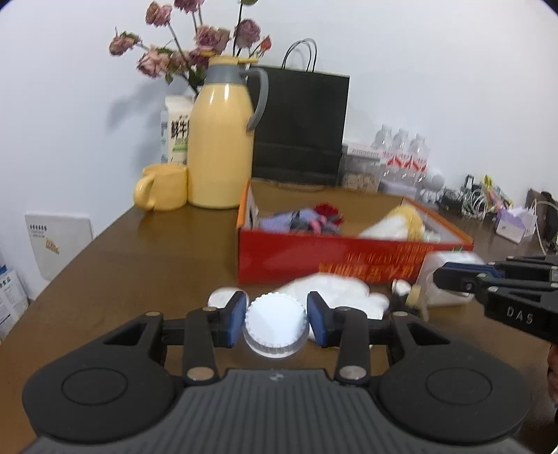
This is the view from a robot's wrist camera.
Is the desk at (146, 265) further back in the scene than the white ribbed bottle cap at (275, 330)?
yes

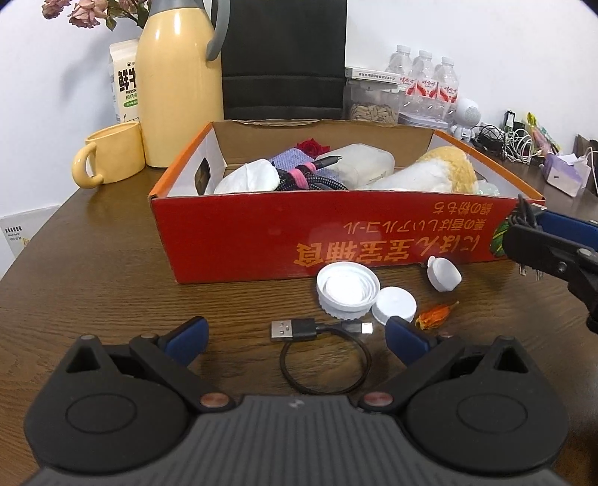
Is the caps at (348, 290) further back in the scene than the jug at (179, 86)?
no

